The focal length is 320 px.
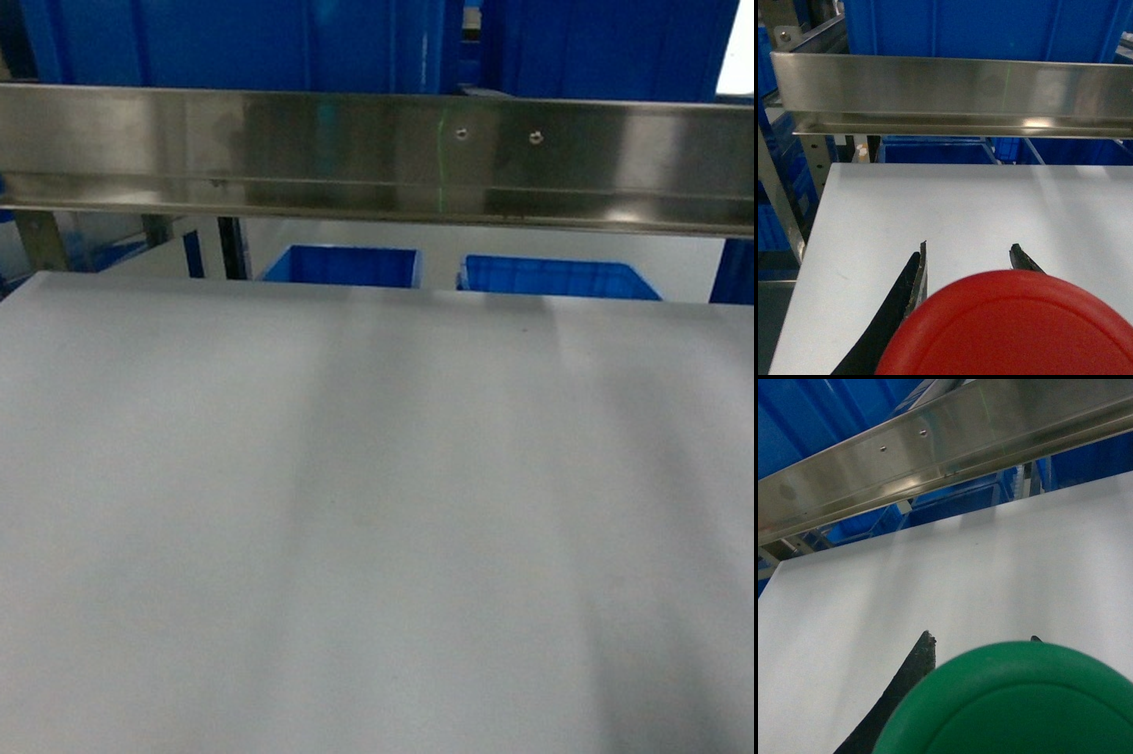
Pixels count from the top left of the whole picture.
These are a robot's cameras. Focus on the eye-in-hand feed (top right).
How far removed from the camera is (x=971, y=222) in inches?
16.12

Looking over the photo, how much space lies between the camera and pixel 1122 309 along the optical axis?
1.095 feet

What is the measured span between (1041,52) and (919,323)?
0.358 m

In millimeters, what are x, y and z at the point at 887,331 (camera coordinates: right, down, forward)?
(-12, 31, 66)

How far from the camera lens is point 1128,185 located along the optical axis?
48.4cm

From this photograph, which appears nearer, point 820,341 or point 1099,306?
point 1099,306

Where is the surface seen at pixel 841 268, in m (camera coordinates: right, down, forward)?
(-0.119, 0.092, 0.355)

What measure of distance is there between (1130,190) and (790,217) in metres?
0.660

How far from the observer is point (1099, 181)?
487 mm

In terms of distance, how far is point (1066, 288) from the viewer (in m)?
0.073

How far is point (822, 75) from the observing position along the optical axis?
0.383 m

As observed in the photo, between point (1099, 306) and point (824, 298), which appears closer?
point (1099, 306)

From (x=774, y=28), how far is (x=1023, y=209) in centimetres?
41.5

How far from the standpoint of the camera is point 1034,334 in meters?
0.061

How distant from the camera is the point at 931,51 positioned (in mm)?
357

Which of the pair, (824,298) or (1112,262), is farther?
(1112,262)
